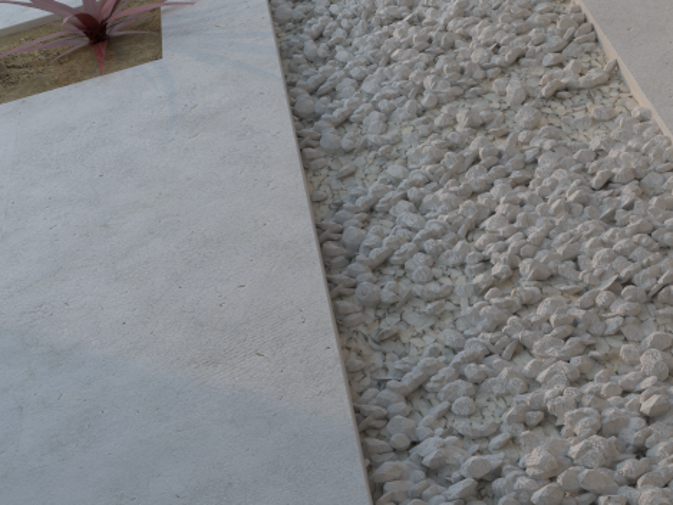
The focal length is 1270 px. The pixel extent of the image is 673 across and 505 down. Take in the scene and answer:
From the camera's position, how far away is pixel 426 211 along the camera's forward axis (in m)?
3.03

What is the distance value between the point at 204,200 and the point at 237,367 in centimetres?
65

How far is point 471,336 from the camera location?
2.61 metres

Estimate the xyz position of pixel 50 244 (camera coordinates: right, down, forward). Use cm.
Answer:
(-70, -2, 307)

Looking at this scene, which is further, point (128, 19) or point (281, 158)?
point (128, 19)

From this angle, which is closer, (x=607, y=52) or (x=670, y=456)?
(x=670, y=456)

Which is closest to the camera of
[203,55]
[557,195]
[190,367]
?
[190,367]

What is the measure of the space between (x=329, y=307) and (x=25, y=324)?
72cm

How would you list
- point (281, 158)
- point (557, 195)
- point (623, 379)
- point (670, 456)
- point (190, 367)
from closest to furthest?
point (670, 456)
point (623, 379)
point (190, 367)
point (557, 195)
point (281, 158)

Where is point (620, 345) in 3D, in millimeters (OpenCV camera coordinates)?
(554, 183, 2526)

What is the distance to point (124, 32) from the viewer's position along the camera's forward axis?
390 cm

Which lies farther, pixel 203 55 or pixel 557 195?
pixel 203 55

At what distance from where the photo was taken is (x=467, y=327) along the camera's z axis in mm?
2664

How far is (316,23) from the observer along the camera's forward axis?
3878 millimetres

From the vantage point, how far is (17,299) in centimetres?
291

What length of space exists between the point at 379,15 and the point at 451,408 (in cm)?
167

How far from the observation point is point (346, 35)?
3.81m

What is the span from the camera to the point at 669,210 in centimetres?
283

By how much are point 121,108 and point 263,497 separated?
1.62 m

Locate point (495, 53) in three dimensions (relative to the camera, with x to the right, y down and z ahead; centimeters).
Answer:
(43, -53, 352)

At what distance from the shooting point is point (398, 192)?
3.05m

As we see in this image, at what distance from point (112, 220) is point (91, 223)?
0.19ft

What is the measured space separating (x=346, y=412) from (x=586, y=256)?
69 cm
